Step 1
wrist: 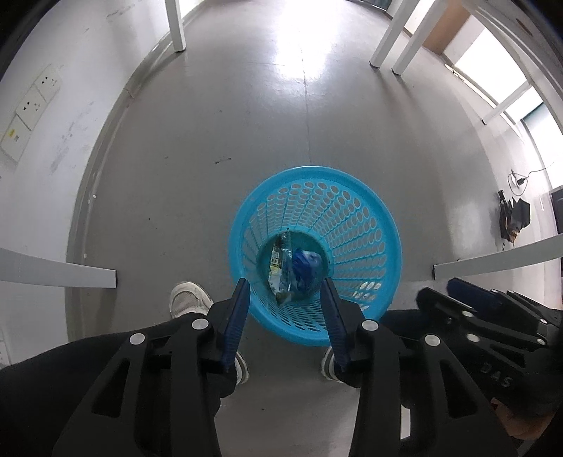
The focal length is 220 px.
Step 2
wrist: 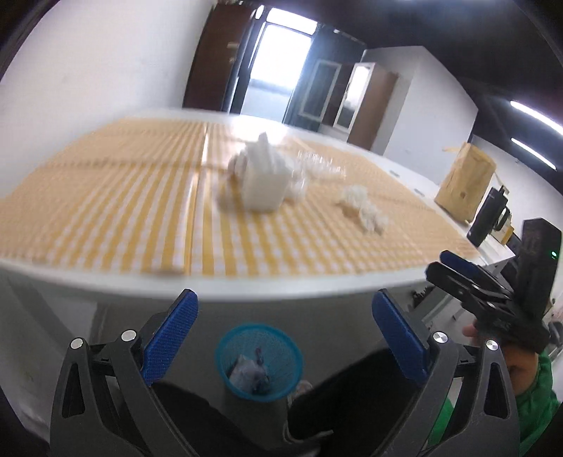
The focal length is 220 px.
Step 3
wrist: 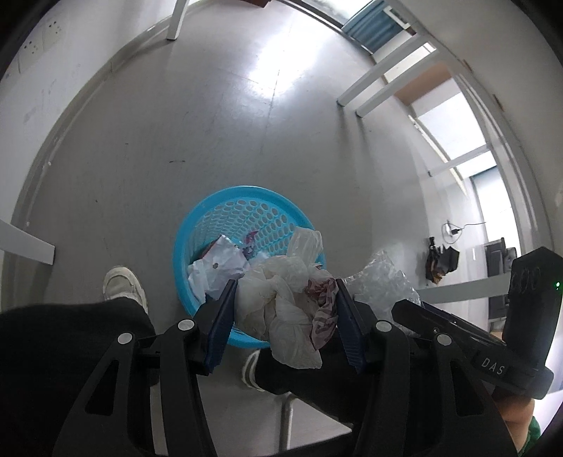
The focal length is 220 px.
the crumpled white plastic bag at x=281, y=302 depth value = 10.4 centimetres
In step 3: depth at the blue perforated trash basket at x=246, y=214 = 43.0 centimetres
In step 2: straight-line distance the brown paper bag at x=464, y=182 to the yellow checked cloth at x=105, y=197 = 111.2 centimetres
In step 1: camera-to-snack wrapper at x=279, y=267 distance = 49.9 centimetres
